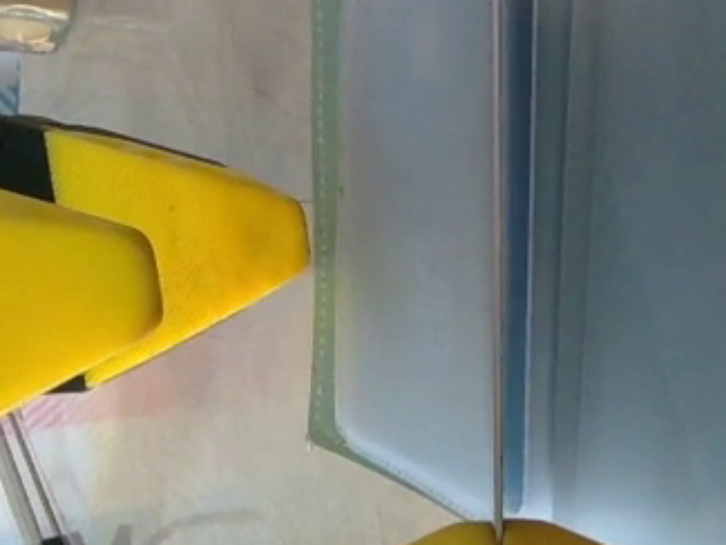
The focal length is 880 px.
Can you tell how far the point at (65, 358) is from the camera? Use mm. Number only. 123
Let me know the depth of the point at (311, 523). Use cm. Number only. 22.6
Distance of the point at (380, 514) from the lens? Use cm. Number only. 19.7
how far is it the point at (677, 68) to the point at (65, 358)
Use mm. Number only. 89
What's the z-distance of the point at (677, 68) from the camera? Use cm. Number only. 10.7
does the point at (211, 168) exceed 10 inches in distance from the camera No
